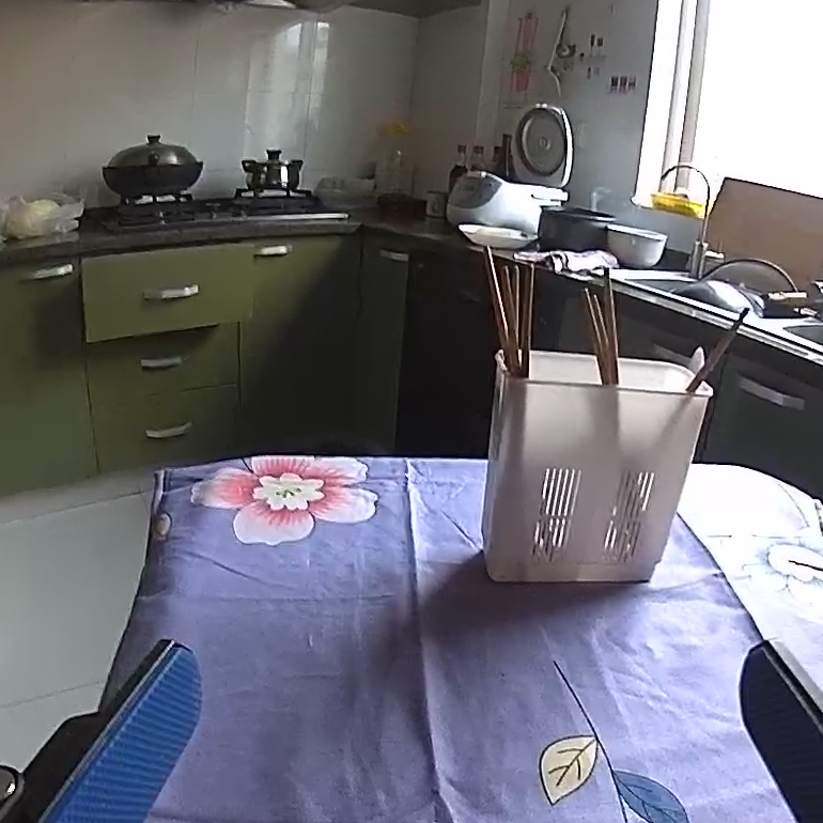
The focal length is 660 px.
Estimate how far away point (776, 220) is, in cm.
142.0
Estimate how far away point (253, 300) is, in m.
1.723
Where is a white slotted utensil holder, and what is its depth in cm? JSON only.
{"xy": [593, 472], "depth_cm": 44.0}
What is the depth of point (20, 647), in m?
1.209
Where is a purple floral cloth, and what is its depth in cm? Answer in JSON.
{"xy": [367, 707], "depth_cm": 35.5}
